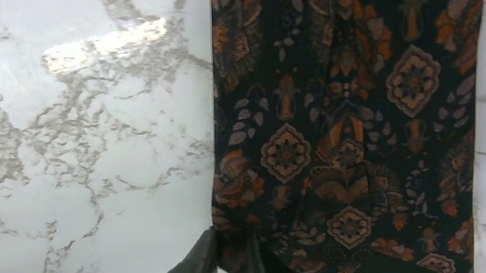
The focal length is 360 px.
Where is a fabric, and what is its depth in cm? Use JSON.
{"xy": [344, 64], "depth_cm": 10.6}
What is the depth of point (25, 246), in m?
0.159
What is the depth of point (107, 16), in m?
0.104
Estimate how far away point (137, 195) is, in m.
0.141
